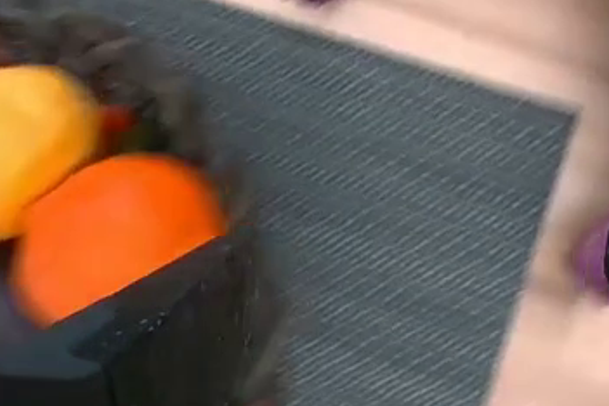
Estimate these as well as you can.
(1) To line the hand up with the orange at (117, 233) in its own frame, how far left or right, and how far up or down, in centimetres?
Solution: left 10.1 cm, then down 3.5 cm
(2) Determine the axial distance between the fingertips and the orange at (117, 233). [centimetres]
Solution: 6.8 cm
